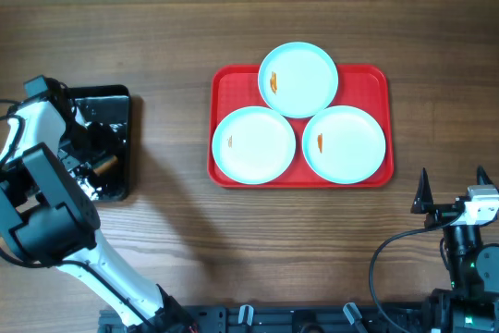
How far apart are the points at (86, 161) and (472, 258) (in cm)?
71.6
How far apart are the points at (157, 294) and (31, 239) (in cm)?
23.9
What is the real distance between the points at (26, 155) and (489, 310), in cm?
67.1
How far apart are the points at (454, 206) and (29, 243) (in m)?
0.608
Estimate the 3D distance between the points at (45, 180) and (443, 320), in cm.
58.2
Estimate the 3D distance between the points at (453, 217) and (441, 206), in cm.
2.5
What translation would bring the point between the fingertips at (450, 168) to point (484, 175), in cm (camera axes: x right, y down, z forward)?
5.1, 1.1, -2.1
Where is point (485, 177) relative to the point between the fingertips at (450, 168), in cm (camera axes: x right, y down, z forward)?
5.1, 1.4, -2.4
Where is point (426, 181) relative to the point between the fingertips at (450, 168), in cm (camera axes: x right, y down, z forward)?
-5.1, 2.2, -2.7
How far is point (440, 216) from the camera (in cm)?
68.4
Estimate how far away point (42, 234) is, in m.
0.501
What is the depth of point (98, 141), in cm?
84.6
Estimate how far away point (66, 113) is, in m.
0.696
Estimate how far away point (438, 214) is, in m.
0.684
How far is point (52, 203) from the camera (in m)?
0.500
